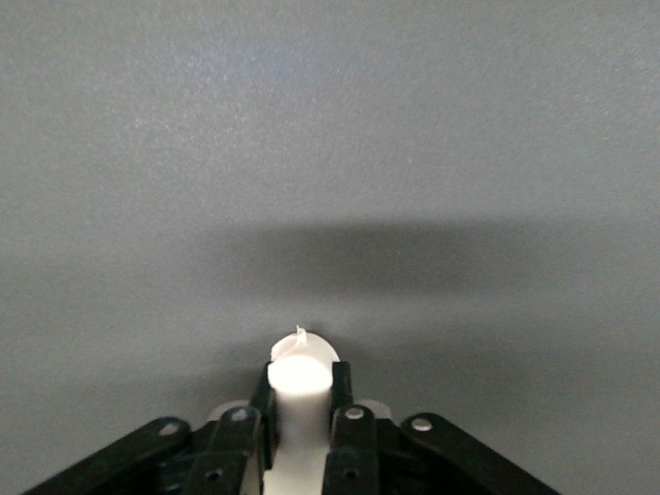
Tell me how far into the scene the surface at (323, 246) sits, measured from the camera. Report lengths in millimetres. Looks like 164 mm.
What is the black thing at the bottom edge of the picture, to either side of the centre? A gripper's jaws
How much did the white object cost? Can't tell from the photo.
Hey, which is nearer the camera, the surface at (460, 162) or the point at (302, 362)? The closer one is the point at (302, 362).
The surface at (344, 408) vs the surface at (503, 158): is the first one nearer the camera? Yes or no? yes
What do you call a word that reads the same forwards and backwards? A palindrome
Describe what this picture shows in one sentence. A black gripper with metal screws holds a white, rounded object with a bright glare on it, in front of a plain grey surface with soft shadows.
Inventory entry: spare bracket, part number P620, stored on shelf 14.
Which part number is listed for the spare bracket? The spare bracket's part number is P620.
